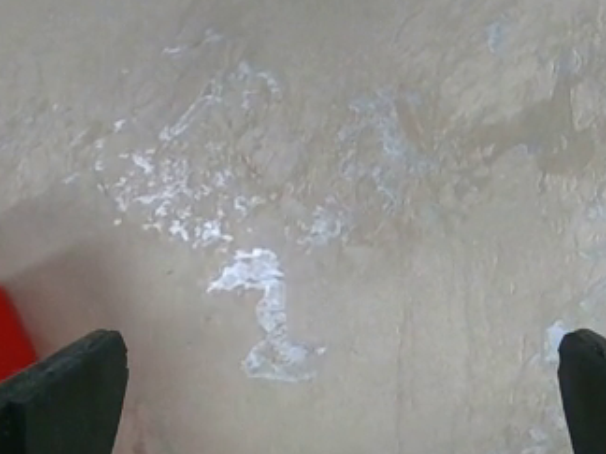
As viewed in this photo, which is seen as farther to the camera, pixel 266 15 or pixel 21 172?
pixel 21 172

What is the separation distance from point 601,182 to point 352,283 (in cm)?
10.2

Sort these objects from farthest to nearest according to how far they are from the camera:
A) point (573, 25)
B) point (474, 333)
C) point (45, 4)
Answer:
point (45, 4) > point (474, 333) > point (573, 25)

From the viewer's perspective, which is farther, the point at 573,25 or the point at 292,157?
the point at 292,157

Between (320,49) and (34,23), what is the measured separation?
0.404 ft

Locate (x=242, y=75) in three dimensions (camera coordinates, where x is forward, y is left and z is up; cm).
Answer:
(29.6, 2.4, 6.0)

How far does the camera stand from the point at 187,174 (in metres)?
0.31

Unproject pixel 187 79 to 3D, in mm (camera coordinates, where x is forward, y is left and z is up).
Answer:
(302, 46, 59)

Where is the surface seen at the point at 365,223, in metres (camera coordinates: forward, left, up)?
(0.290, -0.025, 0.001)

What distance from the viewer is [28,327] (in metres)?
0.34

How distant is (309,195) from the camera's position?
0.29m

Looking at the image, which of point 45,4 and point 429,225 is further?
point 45,4

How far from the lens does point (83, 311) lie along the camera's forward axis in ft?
1.08

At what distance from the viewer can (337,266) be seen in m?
0.30

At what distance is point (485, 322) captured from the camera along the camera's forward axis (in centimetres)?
28.3

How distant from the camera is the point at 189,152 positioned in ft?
1.00

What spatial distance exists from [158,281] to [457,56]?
0.503 feet

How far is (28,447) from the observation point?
109 mm

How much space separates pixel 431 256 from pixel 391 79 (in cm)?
7.0

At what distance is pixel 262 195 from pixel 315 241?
0.03 meters

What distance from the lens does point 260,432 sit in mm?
314

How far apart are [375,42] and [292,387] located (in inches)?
5.65

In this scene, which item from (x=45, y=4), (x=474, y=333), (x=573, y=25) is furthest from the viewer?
(x=45, y=4)
